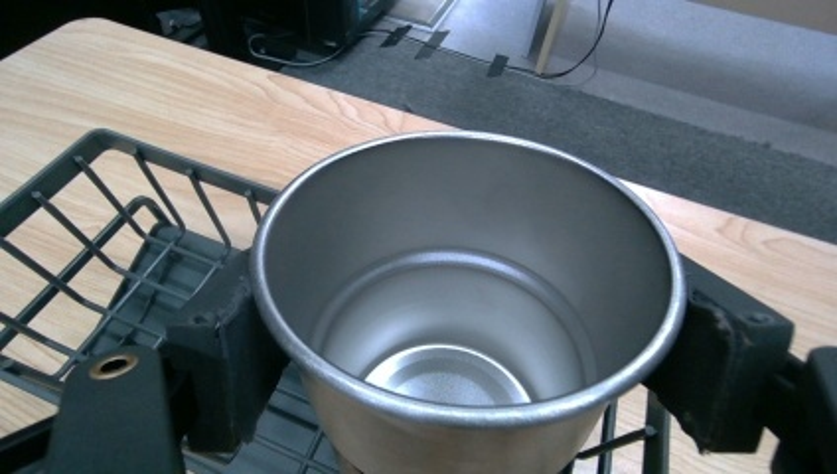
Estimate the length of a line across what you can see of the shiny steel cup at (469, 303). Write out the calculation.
True size: about 6.4 cm
Endpoints: (259, 303), (684, 303)
Apparent size = 684 - 259 = 425 px
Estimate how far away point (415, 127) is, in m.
0.34
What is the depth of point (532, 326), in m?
0.11
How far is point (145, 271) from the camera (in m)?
0.22
